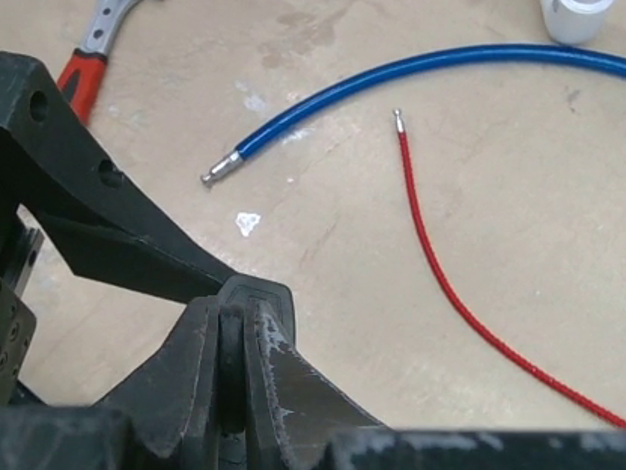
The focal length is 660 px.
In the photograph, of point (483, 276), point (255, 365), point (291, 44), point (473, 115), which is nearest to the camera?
point (255, 365)

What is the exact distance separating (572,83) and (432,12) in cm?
10.9

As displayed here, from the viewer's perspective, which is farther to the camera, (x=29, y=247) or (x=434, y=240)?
(x=434, y=240)

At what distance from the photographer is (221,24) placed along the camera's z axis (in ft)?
1.636

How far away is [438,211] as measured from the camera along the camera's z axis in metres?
0.439

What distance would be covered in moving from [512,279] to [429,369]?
76 mm

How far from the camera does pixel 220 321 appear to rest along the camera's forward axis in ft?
0.406

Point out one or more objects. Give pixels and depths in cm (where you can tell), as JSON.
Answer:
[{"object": "thin red cable", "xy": [461, 308]}, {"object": "blue plastic-coated cable", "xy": [494, 54]}, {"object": "red handle", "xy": [83, 79], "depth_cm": 48.3}]

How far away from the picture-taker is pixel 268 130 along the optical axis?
18.07 inches

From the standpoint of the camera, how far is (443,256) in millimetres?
431

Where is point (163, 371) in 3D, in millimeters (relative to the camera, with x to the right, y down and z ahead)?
(-22, 20, 96)

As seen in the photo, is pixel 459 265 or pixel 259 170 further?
pixel 259 170

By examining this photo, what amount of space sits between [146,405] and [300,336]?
1.137 ft

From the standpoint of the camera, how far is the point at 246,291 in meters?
0.189

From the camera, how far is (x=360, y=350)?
1.377 feet

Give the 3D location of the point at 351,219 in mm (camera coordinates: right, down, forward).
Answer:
(24, -11, 444)

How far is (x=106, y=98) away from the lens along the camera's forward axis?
492mm

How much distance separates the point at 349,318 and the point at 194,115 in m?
0.189
